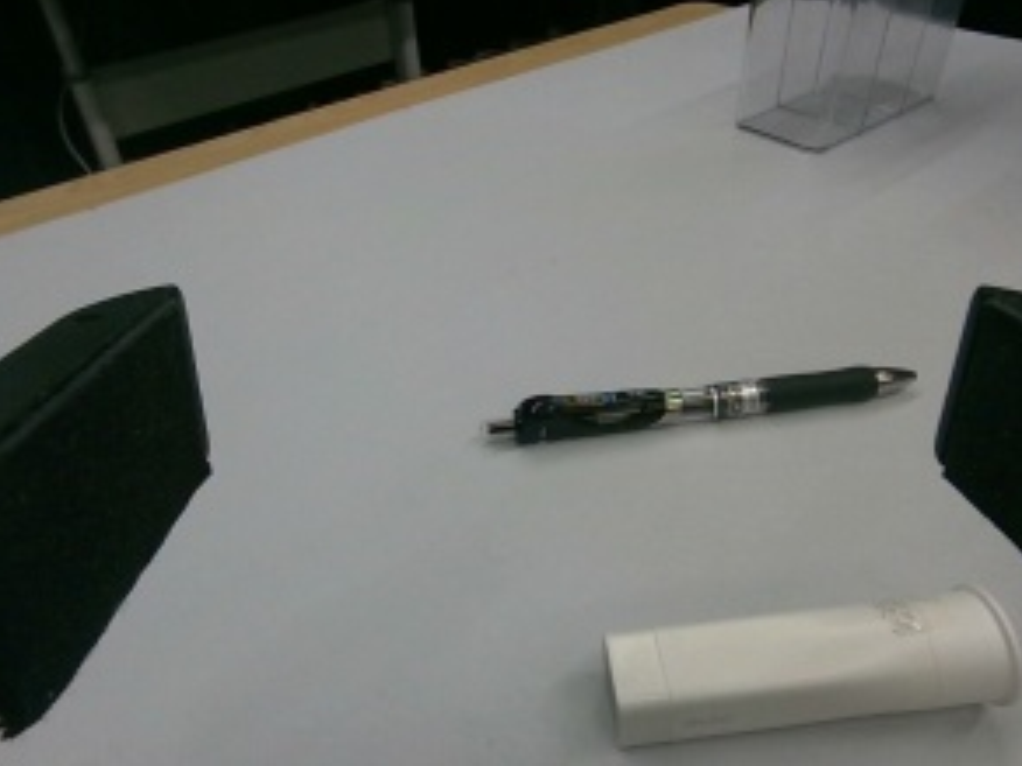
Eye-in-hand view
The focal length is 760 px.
farther from camera (the short white tube vs the black pen)	black pen
the short white tube tip-to-tip length (millimetres)	89
